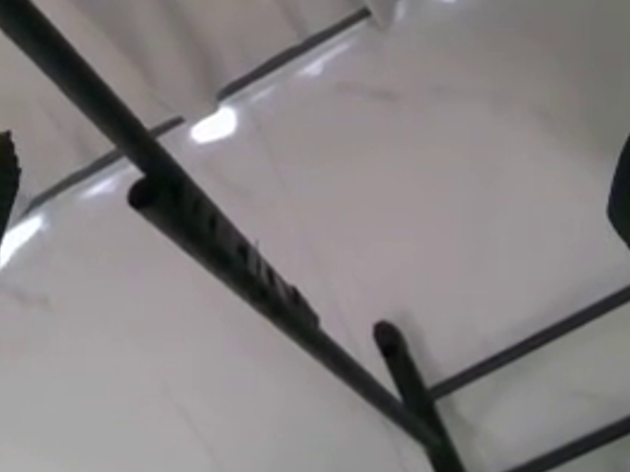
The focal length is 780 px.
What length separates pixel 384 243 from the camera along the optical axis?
1.310 meters

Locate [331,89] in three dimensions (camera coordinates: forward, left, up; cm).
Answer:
(149.5, -3.2, 28.2)

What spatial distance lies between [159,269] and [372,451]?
533 millimetres

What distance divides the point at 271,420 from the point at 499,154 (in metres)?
0.568

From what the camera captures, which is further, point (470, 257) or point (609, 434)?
point (470, 257)

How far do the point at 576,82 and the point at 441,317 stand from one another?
0.462 metres

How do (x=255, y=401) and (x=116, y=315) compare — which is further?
(x=116, y=315)

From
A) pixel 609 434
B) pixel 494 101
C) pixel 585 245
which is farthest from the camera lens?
pixel 494 101

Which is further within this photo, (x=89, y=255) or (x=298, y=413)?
(x=89, y=255)

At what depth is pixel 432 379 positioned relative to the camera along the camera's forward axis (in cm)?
117.8

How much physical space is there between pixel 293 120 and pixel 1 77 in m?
0.557

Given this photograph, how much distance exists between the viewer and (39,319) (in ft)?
4.915

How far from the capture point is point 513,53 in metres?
1.384

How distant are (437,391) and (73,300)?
2.391 ft

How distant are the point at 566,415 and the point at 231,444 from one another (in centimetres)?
50.1

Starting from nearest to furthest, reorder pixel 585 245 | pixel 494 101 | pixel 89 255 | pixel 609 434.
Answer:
pixel 609 434 < pixel 585 245 < pixel 494 101 < pixel 89 255

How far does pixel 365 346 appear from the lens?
4.046ft

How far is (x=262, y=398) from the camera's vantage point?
1.261 meters

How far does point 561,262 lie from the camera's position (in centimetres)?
119.0

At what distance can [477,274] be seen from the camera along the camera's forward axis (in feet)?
4.029

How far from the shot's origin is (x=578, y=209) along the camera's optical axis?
1218 mm

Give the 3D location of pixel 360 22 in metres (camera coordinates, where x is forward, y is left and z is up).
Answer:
(1.532, -0.090, 0.424)

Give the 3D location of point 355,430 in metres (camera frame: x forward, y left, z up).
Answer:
(1.183, -0.058, -0.286)
